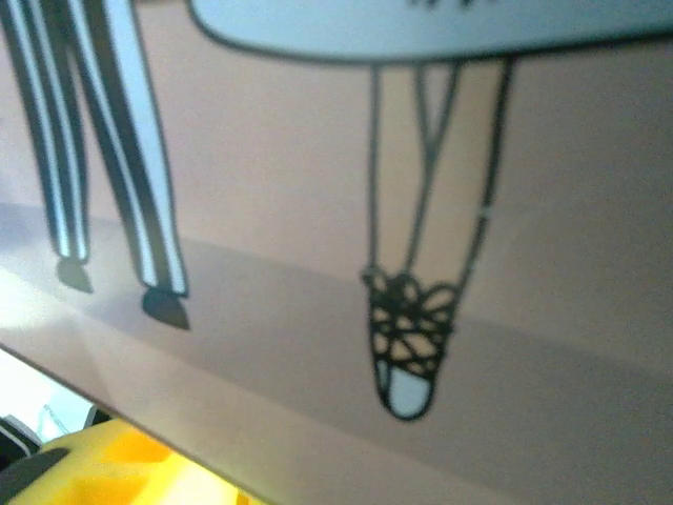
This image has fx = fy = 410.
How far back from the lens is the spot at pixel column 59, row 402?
0.295 m
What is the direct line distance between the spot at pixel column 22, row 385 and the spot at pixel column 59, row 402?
0.056 m
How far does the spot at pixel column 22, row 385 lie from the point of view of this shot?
0.323 m
